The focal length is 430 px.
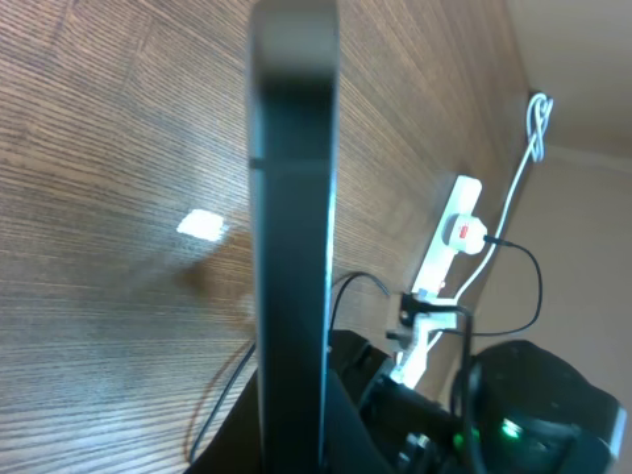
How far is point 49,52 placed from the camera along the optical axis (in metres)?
0.19

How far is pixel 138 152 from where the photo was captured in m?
0.23

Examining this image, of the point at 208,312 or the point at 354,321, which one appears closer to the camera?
the point at 208,312

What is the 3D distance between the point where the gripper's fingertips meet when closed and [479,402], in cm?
17.6

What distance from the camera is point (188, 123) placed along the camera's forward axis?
0.25 metres

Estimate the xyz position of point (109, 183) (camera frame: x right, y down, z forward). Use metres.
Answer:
(-0.112, -0.029, 0.226)

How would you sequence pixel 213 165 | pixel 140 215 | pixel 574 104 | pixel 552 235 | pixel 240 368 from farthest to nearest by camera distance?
pixel 552 235 → pixel 574 104 → pixel 240 368 → pixel 213 165 → pixel 140 215

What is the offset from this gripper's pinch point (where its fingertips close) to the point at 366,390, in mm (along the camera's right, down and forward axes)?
(39, 70, 195)

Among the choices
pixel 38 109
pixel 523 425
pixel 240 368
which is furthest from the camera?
pixel 240 368

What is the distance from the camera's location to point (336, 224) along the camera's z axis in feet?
1.35

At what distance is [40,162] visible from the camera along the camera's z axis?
197 millimetres

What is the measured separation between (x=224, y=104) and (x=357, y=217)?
20.8 cm

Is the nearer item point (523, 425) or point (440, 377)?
point (523, 425)

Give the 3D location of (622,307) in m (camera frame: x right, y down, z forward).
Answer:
(0.588, 0.135, 0.838)

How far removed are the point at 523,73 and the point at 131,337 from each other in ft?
2.37

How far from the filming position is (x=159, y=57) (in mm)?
227

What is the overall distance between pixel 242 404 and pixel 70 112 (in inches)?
7.41

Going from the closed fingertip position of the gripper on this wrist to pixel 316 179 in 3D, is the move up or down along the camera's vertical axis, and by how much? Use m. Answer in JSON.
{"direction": "up", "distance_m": 0.041}

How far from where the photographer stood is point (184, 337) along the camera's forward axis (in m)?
0.30

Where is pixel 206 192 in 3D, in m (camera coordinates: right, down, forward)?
(-0.073, -0.029, 0.280)

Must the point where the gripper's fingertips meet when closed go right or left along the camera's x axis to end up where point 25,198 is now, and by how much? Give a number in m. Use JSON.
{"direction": "left", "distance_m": 0.133}

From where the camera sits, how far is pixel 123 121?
0.729 ft

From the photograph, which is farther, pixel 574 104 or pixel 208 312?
pixel 574 104

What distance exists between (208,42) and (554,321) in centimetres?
89.2

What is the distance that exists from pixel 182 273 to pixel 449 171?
1.416ft

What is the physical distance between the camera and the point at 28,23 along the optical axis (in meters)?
0.18

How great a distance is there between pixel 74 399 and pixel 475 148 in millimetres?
599
